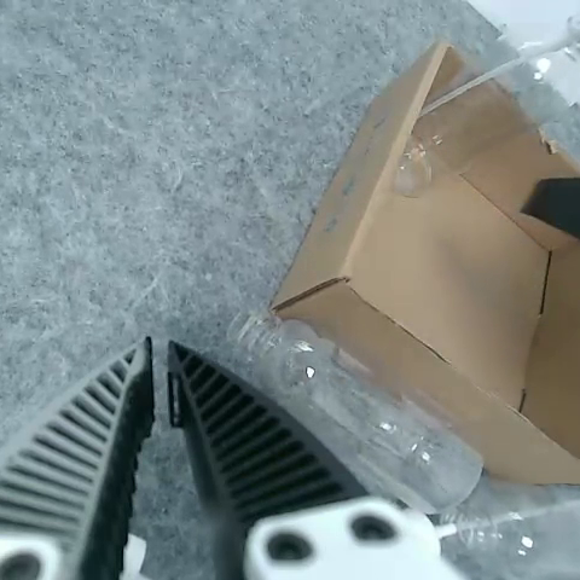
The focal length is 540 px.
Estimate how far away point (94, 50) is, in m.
0.247
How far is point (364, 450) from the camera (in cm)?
21.4
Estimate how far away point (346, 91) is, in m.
0.308
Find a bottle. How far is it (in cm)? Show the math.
Position in the image: (398, 450)
Opposite edges: (230, 327), (463, 499)
Size in the image = √((463 − 230)² + (499 − 327)²) = 290 px
Physical size ≈ 11.6 cm
Depth = focal length × physical size / size in the image = 540 × 11.6 / 290 = 21.6 cm
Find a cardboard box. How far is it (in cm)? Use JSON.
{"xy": [470, 305], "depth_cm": 31.7}
